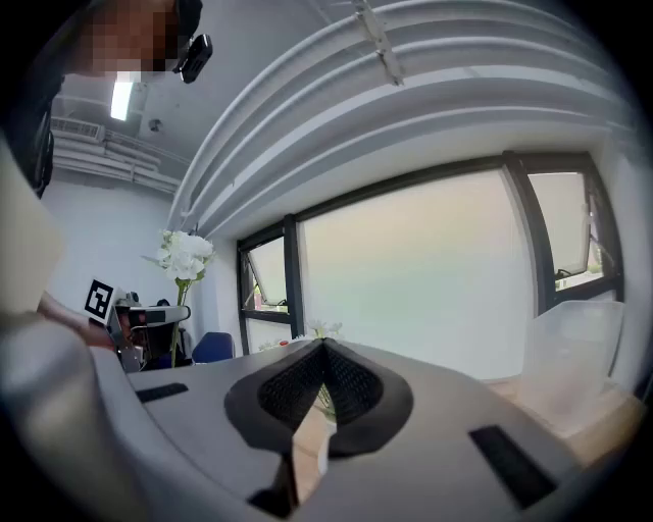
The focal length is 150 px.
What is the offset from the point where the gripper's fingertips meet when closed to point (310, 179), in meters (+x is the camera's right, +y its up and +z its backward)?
(-0.092, 0.533, -0.747)

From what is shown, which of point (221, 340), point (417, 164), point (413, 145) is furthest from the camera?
point (221, 340)

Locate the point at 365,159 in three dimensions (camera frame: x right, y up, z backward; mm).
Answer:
(202, 534, -717)

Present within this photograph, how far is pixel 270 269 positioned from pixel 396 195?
1.33 m

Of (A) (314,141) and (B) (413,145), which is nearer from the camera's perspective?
(B) (413,145)

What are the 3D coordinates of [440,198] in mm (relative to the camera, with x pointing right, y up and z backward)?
(676, 373, -767)

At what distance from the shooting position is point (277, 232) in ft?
4.36

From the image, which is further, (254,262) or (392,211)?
(254,262)

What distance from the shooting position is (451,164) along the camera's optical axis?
0.69 m

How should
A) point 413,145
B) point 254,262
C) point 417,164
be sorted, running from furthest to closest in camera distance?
point 254,262 > point 417,164 > point 413,145

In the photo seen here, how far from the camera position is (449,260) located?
733 millimetres

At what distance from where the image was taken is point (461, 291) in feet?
2.24

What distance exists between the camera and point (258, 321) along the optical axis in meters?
1.51

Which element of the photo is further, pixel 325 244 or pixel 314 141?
pixel 325 244

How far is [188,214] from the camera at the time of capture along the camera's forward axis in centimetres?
124.7

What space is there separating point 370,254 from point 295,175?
71.4cm

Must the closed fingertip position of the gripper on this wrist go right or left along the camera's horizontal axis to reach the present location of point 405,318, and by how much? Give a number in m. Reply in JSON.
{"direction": "right", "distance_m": 0.477}

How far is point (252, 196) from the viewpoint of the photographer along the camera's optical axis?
1.14 m

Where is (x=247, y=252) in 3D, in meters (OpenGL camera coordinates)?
(-0.921, 0.094, -1.660)

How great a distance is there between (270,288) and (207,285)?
2.729 ft

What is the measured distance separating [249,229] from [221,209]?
0.35 meters

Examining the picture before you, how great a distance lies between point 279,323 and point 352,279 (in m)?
0.83

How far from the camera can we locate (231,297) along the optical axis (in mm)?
1554

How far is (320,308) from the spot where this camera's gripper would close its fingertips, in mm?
1090

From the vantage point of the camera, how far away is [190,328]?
1.50m

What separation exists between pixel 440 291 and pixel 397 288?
25.0 cm

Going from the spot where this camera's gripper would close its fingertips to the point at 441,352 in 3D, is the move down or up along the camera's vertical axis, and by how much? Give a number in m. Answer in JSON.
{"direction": "down", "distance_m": 0.482}
